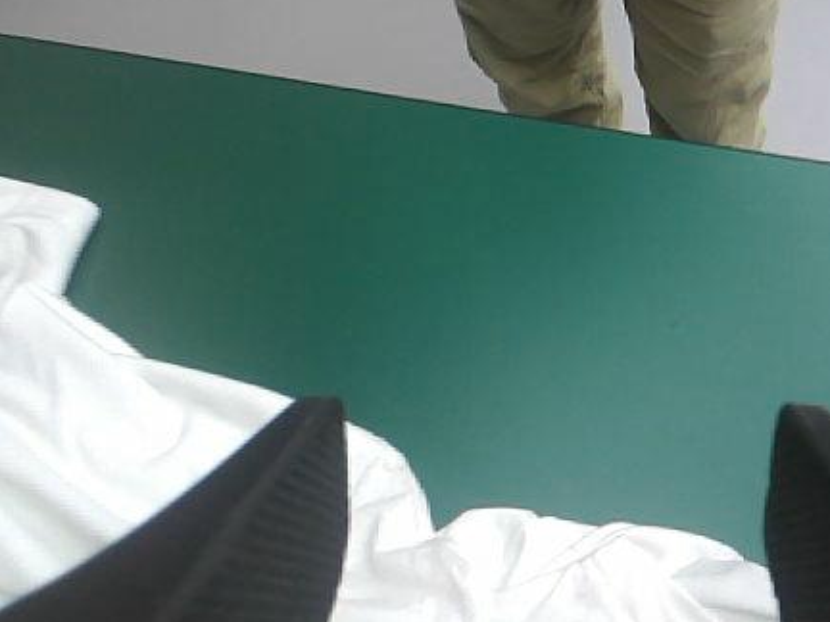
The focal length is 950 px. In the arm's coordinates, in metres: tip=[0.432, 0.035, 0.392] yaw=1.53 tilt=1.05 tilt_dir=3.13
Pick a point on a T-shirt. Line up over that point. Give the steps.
T-shirt: at (108, 436)
Going straight down, the gripper lands: below the picture
Offset right in the picture: about -0.226 m
Offset up in the picture: about 0.156 m
Picture right, in the arm's axes = (cos(yaw), sin(yaw)) = (cos(1.53), sin(1.53)) = (0.041, 0.999)
Picture up, in the arm's axes = (-sin(yaw), cos(yaw)) = (-0.999, 0.041)
Move = offset right * picture right + offset up * picture up = -0.226 * (0.041, 0.999) + 0.156 * (-0.999, 0.041) = (-0.165, -0.219) m
Target = tip + move = (0.432, 0.035) + (-0.165, -0.219) = (0.267, -0.184) m
Length of the move = sqrt((-0.165)^2 + (-0.219)^2) = 0.274 m
Lined up before moving (within 0.02 m)? 0.274 >= 0.02, so no
